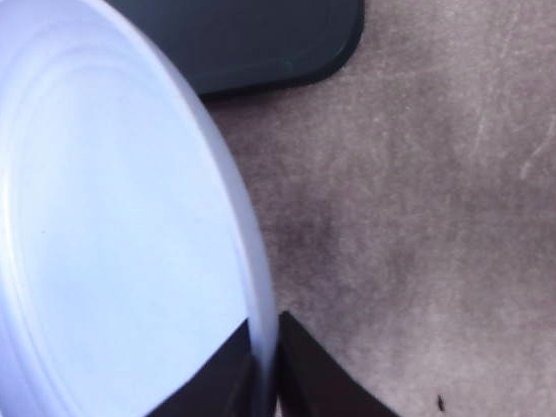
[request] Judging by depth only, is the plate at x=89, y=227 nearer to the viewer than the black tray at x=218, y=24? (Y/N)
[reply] Y
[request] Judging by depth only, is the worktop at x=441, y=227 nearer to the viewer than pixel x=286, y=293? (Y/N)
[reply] Y
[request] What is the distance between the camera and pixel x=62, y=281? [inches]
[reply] approx. 7.8 in
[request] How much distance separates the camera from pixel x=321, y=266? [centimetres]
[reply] approx. 19.3 cm
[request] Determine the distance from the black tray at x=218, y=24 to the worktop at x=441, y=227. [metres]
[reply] approx. 0.143 m
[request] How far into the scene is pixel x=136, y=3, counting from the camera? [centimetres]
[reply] approx. 25.5 cm
